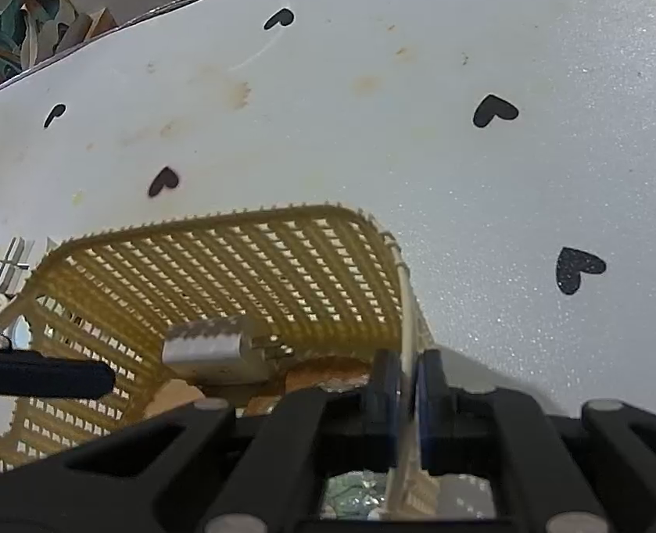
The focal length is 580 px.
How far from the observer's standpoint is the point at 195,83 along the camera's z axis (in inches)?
18.25

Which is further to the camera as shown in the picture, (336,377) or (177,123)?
(177,123)

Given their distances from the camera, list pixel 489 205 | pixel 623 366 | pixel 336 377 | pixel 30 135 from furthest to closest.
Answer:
pixel 30 135
pixel 489 205
pixel 336 377
pixel 623 366

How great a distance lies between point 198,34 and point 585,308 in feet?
1.382

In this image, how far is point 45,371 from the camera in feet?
0.673

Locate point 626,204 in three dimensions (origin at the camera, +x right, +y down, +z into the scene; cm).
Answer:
(15.0, -3.0, 26.6)

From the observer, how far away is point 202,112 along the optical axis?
1.438ft

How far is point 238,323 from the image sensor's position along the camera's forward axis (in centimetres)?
27.4

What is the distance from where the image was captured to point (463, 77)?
351 millimetres

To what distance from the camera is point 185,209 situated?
388mm

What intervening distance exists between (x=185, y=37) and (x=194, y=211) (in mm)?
224

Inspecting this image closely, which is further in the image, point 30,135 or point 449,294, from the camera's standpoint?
point 30,135

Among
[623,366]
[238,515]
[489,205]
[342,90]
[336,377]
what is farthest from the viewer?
[342,90]

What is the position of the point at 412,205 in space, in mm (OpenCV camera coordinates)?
(46, -34, 318)

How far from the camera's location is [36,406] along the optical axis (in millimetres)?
246

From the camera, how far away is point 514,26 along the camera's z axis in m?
0.357

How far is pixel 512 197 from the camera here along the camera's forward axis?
29.5cm

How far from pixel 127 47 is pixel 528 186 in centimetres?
44.7

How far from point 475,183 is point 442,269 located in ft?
0.179

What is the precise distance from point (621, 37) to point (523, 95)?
83 mm

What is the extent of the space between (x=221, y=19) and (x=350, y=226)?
14.90 inches

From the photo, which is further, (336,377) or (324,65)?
(324,65)

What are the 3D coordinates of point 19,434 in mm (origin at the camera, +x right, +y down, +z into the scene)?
(-144, 79, 235)
